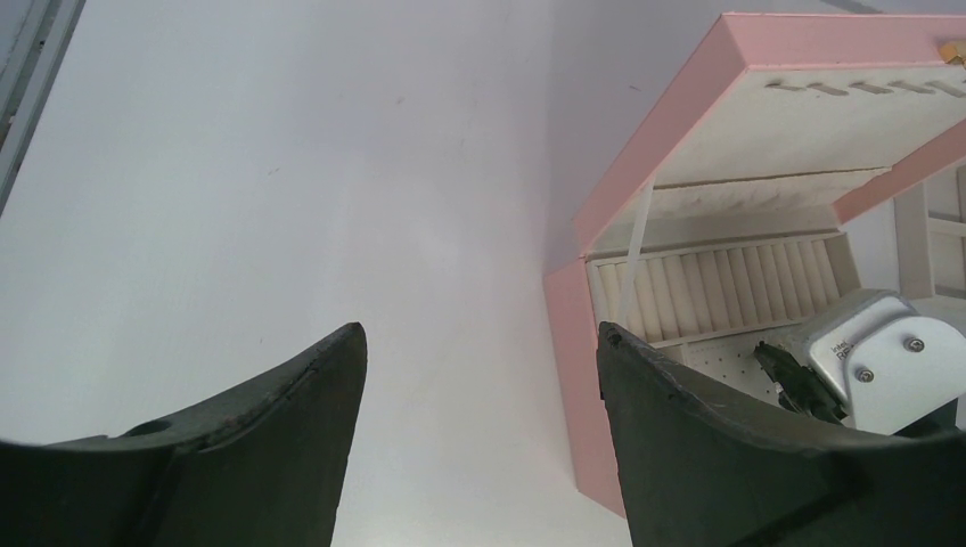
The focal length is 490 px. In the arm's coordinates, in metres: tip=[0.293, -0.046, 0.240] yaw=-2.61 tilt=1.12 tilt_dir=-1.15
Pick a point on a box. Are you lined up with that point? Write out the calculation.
Box: at (803, 122)
Where the gripper would land if it went straight down: (413, 364)
Offset right in the picture ≈ 0.183 m
Offset up in the picture ≈ 0.118 m
Picture right, in the arm's axes = (cos(yaw), sin(yaw)) = (cos(-2.61), sin(-2.61)) = (-0.862, -0.507)
Picture up, in the arm's axes = (-sin(yaw), cos(yaw)) = (0.507, -0.862)
Move = offset right × picture right + offset up × picture up = 0.183 × (-0.862, -0.507) + 0.118 × (0.507, -0.862) = (-0.098, -0.194) m
Target = tip + move = (0.293, -0.046) + (-0.098, -0.194) = (0.195, -0.240) m
Length of the move = √((-0.098)² + (-0.194)²) = 0.217 m
Lined up (within 0.02 m)? 0.217 ≥ 0.02, so no
